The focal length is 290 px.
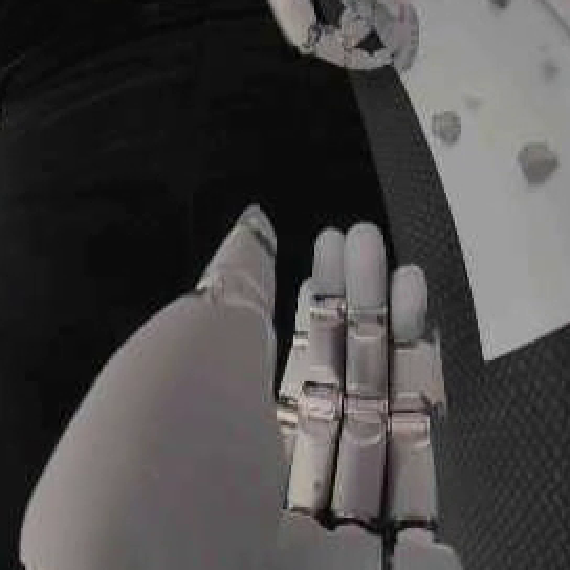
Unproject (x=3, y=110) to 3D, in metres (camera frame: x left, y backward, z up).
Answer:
(1.365, -0.905, 0.808)

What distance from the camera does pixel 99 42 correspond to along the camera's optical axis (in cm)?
108.7

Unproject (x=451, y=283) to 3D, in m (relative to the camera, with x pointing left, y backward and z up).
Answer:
(-0.122, -0.194, 0.004)

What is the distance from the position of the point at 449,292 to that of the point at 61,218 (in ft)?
3.212

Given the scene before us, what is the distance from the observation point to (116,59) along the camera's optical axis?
1034 mm

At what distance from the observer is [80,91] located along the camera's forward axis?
38.18 inches

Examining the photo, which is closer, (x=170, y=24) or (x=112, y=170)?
(x=112, y=170)

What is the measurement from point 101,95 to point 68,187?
0.412 m

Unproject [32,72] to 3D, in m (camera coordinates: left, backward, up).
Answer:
(1.234, -0.973, 0.973)

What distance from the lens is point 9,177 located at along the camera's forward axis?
789mm

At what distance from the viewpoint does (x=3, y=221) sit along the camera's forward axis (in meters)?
0.703

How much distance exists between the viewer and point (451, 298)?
0.636ft

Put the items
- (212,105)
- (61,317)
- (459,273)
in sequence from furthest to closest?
(212,105) → (61,317) → (459,273)

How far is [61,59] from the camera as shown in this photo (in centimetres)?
103.0

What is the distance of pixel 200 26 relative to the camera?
1045 mm

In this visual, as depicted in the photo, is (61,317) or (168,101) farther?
(168,101)

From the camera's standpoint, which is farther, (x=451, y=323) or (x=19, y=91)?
(x=19, y=91)

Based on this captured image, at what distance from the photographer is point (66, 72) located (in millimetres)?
1042

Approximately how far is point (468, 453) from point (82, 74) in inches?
64.47

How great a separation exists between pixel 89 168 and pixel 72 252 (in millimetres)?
285

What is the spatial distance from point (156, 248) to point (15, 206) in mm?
668

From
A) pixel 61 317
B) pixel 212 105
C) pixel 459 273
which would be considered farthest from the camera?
pixel 212 105

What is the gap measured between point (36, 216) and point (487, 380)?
1124mm
